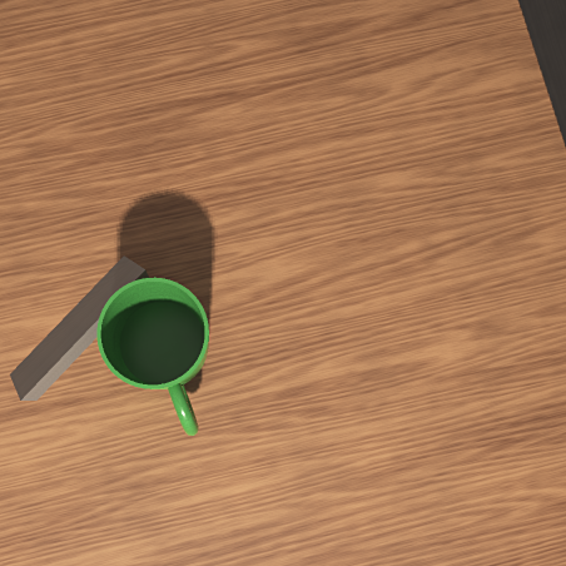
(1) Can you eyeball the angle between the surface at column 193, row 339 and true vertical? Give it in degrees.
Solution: 90
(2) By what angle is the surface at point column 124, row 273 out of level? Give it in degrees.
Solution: 56
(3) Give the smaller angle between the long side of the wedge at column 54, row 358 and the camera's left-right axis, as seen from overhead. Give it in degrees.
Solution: 48
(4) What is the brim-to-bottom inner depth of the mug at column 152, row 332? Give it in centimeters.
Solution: 8.9
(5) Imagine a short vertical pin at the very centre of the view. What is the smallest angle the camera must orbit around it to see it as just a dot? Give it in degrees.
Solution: 12
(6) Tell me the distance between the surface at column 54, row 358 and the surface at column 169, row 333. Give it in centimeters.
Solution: 9.5
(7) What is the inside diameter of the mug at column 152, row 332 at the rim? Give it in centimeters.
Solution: 7.2
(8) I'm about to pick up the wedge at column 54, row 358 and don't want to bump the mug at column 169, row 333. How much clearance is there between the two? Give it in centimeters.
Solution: 0.6
